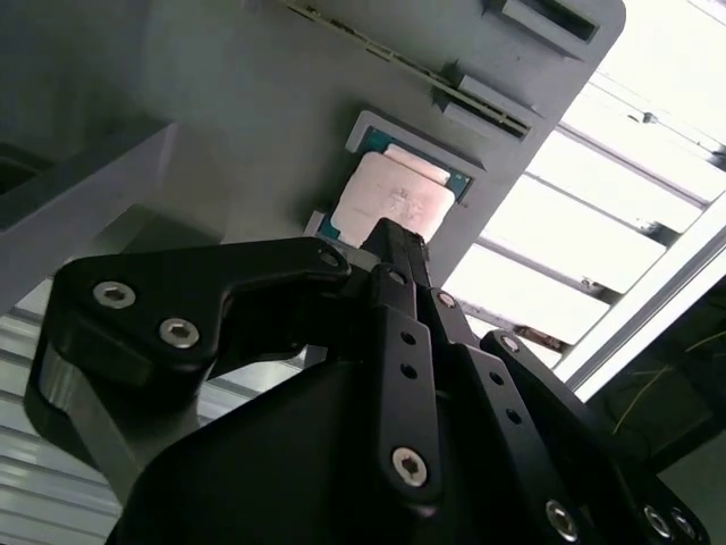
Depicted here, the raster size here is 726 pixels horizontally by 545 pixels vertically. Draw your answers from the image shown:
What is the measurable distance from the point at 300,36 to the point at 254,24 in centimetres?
1.7

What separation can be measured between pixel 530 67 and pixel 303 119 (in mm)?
91

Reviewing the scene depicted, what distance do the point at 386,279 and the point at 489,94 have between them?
8.5 cm

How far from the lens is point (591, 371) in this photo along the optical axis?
26.3cm

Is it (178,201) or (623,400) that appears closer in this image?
(178,201)

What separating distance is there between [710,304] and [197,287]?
4.703 ft

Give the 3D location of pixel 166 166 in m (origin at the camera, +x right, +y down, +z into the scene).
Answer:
(-0.086, -0.046, 0.197)

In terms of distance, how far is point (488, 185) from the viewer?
7.74 inches

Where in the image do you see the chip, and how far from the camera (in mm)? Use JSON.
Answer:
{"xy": [401, 190], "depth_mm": 186}

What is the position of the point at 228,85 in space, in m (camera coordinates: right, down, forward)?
(-0.054, -0.074, 0.180)

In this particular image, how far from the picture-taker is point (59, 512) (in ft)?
1.217

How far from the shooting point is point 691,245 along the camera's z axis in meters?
0.216

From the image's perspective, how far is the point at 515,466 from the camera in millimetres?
70

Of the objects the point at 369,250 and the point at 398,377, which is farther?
the point at 369,250

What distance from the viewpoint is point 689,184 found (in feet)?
0.663

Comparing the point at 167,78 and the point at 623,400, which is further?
the point at 623,400

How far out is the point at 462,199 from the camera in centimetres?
18.8

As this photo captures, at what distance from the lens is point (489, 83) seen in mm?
175
